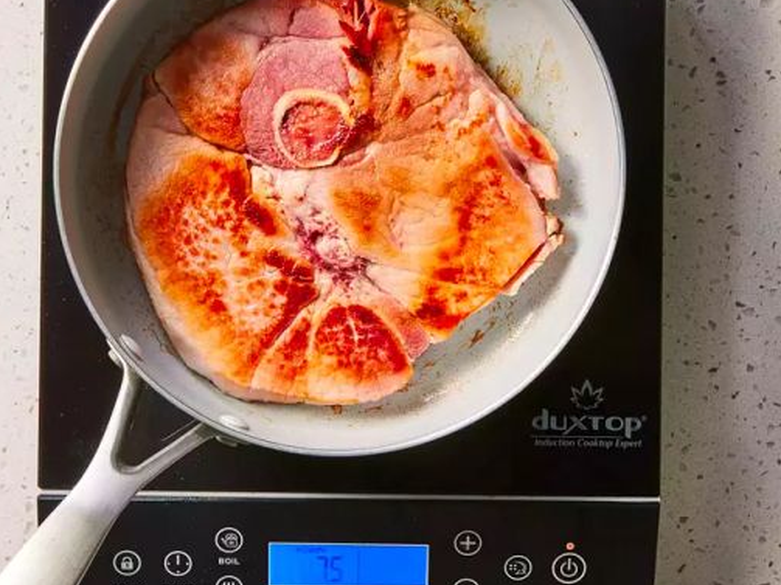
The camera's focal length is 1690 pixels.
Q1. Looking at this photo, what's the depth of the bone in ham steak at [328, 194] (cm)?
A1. about 77.0 cm

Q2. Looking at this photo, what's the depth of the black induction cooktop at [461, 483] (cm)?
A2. about 79.7 cm

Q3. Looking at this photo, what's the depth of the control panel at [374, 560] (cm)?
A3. about 80.1 cm

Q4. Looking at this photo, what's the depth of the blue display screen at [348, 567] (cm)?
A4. about 80.1 cm

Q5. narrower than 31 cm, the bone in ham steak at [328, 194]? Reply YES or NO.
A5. YES

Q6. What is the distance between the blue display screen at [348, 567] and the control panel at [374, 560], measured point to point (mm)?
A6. about 13 mm

